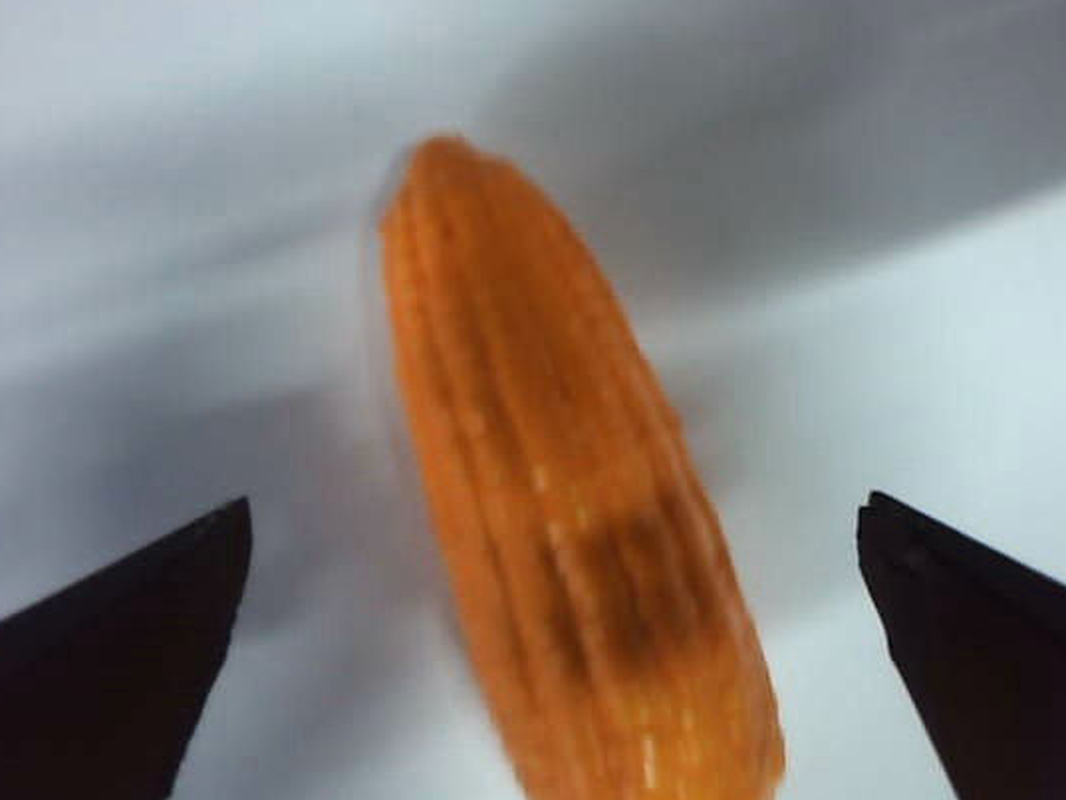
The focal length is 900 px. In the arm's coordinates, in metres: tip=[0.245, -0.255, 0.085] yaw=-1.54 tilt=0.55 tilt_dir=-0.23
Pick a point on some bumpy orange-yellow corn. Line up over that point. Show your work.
Bumpy orange-yellow corn: at (616, 656)
Spot straight below the gripper: (550, 525)
Gap right in the image ≈ 0.010 m
Gap up in the image ≈ -0.020 m
Image right, in the arm's axes = (cos(yaw), sin(yaw)) = (cos(-1.54), sin(-1.54)) = (0.031, -1.000)
Image up, in the arm's axes = (-sin(yaw), cos(yaw)) = (1.000, 0.031)
Move = gap right · image right + gap up · image up = 0.010 · (0.031, -1.000) + (-0.020) · (1.000, 0.031) = (-0.020, -0.011) m
Target = tip + move = (0.245, -0.255) + (-0.020, -0.011) = (0.225, -0.266) m
Distance to move = √((-0.020)² + (-0.011)²) = 0.023 m
Lined up before the move (within 0.02 m)? 0.023 ≥ 0.02, so no
